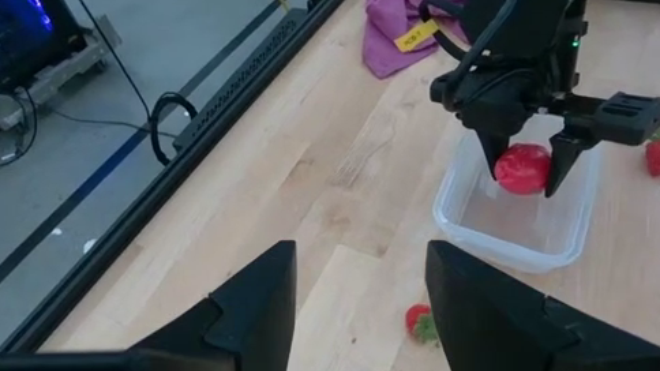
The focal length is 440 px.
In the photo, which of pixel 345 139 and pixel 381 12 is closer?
pixel 345 139

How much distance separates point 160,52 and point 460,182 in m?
2.230

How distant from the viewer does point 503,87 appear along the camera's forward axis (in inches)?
12.35

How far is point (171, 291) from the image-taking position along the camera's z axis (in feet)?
1.393

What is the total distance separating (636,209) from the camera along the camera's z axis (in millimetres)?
418

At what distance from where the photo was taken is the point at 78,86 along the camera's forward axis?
2.234 m

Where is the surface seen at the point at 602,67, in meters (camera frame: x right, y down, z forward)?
(0.339, -0.147, 0.549)

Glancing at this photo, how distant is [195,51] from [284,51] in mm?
1805

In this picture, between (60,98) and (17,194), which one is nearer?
(17,194)

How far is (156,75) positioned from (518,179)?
212.8cm

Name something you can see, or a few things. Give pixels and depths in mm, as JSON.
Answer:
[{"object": "box", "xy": [528, 231], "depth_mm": 417}, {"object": "red fruit", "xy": [524, 167], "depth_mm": 384}]

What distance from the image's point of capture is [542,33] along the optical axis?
0.259 meters

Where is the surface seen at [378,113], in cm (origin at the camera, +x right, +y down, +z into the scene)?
(6.0, -8.8, 54.7)

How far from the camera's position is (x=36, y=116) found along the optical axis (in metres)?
2.046

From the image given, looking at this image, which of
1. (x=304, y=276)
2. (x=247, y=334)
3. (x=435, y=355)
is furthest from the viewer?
(x=304, y=276)

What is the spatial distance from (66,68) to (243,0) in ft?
3.349

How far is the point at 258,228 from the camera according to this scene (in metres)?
0.459

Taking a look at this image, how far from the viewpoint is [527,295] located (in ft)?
0.246
